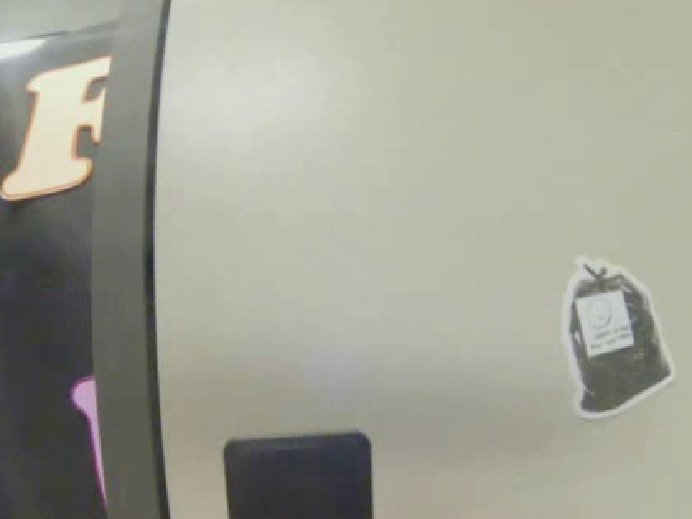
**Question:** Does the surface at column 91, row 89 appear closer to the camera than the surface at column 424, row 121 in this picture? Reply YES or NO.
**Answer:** NO.

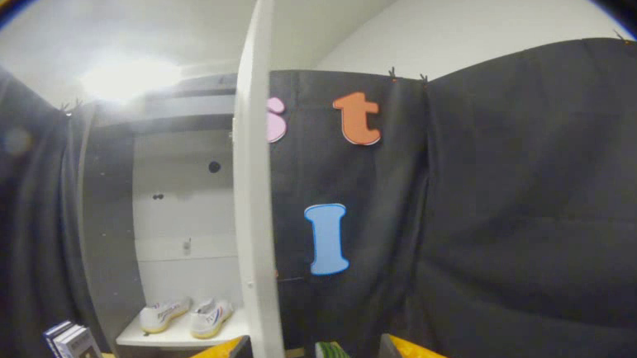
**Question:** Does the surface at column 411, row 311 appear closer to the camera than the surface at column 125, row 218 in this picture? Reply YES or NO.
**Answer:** NO.

